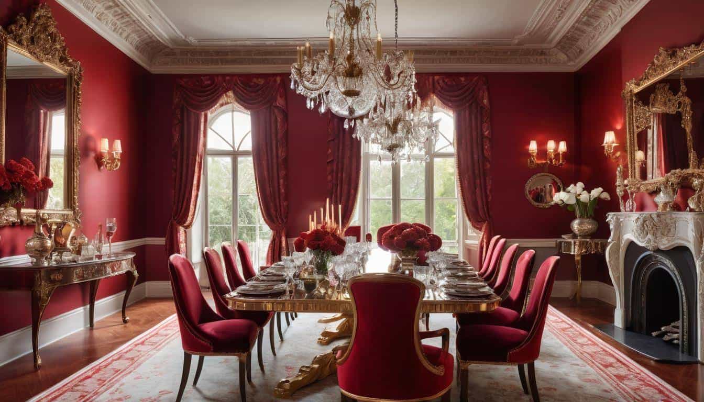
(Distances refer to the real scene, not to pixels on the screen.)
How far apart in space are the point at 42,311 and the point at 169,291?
295 cm

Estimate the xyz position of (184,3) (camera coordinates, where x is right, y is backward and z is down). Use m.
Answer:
(-1.91, -5.23, -2.25)

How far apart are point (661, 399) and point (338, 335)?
2.54 meters

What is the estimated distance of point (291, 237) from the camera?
6641mm

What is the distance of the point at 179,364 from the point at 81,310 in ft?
6.44

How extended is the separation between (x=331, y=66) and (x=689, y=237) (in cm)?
327

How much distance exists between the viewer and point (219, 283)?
3.61 m

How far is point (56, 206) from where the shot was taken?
180 inches

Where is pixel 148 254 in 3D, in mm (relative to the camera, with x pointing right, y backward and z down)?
(-2955, -6691, 780)

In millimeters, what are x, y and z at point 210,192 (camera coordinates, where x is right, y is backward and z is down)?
(-2167, -7047, -124)

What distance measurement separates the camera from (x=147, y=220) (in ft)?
22.0

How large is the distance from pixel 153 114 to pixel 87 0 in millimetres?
2030

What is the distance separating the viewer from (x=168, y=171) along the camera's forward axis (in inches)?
266

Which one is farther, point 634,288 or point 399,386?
point 634,288

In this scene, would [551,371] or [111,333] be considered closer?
[551,371]

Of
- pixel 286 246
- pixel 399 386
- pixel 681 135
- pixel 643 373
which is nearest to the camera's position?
pixel 399 386

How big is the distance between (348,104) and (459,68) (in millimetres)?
3279

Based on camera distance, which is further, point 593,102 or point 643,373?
point 593,102

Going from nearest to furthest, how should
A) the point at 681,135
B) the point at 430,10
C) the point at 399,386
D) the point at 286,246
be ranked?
1. the point at 399,386
2. the point at 681,135
3. the point at 430,10
4. the point at 286,246

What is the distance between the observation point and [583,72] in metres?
6.46

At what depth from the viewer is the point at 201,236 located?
7.13m

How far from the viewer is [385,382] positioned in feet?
7.30

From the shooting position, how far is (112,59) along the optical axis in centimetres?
572
